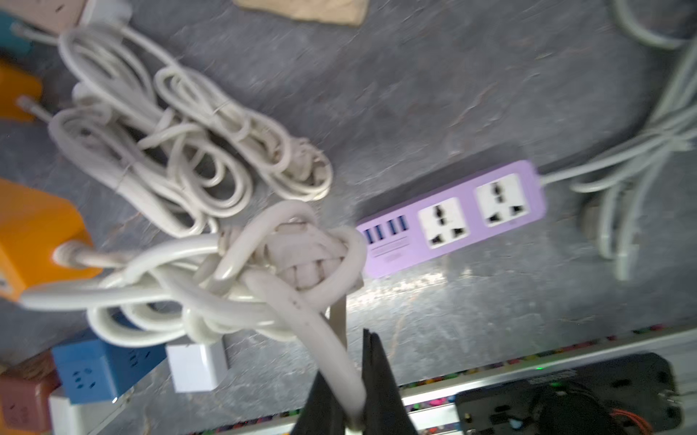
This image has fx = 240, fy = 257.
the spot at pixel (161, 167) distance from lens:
0.25 m.
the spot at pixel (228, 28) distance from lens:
0.24 m.
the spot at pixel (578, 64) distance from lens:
0.21 m.
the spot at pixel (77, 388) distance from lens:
0.24 m.
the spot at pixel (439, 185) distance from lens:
0.24 m.
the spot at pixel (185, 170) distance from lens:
0.24 m.
